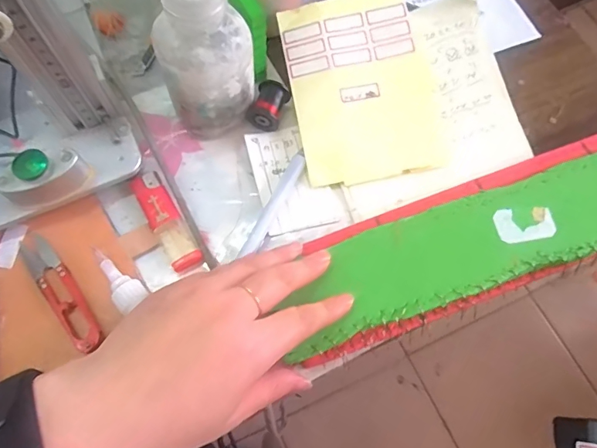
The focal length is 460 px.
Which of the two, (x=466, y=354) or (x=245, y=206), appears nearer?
(x=245, y=206)

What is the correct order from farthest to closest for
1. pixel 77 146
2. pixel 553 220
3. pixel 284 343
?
1. pixel 77 146
2. pixel 553 220
3. pixel 284 343

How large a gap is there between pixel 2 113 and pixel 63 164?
3.59 inches

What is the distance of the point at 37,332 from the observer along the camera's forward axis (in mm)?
316

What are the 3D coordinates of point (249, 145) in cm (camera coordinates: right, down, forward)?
(-4.0, -6.4, 37.4)

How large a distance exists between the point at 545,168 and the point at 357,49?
6.61 inches

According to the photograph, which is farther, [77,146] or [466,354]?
[466,354]

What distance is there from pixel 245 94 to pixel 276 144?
0.046 meters

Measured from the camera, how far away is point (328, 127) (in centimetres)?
36.1

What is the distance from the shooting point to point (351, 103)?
1.192ft

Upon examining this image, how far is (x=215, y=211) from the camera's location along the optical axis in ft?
1.176

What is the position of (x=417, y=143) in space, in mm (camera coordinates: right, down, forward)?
(94, -64, 366)

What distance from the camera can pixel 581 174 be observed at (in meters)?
0.330

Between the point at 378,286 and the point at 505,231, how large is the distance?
9.4cm

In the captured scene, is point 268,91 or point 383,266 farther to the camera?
point 268,91

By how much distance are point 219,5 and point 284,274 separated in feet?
0.559

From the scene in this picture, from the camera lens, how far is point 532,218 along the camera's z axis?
1.046 feet

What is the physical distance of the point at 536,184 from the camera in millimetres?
329

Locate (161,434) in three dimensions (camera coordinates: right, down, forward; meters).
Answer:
(-0.067, 0.104, 0.224)

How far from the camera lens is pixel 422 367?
0.985 metres

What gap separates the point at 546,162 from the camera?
0.343 meters

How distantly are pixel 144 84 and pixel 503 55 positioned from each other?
0.312m

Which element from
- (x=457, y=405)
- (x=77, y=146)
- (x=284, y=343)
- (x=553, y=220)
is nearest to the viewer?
(x=284, y=343)
